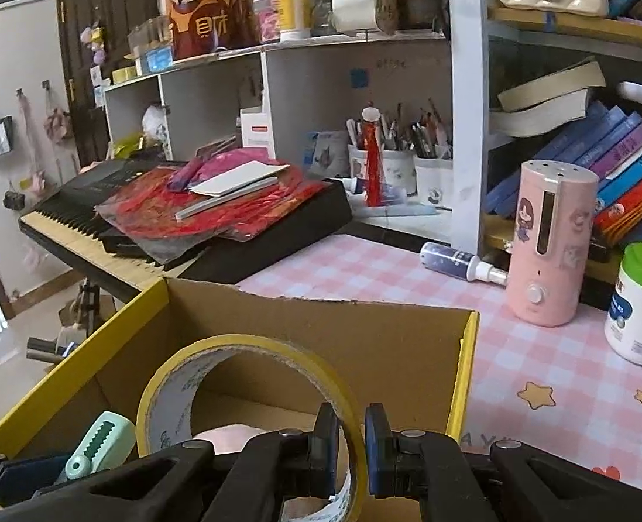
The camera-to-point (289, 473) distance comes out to 8.7 cm.
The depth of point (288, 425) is 32.9 cm.
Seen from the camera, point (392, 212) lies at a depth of 72.8 cm.
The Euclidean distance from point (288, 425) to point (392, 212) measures 47.5 cm.
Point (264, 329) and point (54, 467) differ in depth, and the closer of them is point (54, 467).
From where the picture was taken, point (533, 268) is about 40.5 cm away.
